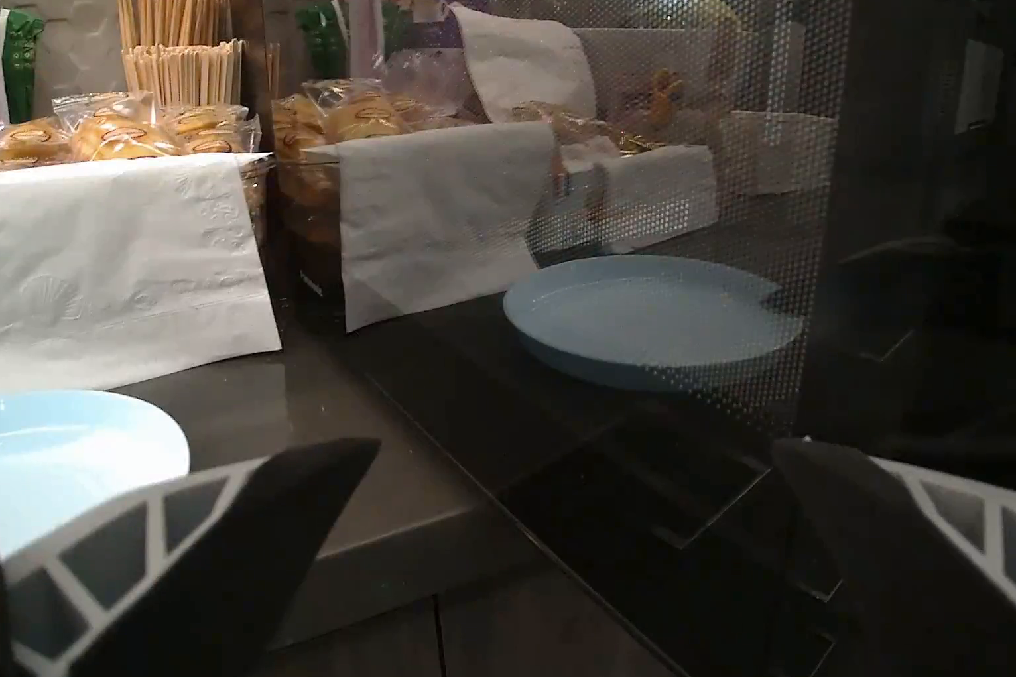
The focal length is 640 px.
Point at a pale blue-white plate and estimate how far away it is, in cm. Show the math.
Pixel: (621, 321)
Edge pixels: (652, 255), (652, 389)
Span in pixels = 389 - 255 = 134 px
Actual span ≈ 3.3 cm
Depth = focal length × actual span / span in pixels = 640 × 3.3 / 134 = 15.8 cm
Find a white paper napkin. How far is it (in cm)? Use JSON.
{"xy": [114, 271], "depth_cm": 31.4}
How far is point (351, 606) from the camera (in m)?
0.236
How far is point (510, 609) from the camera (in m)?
0.291
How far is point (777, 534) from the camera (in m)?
0.137
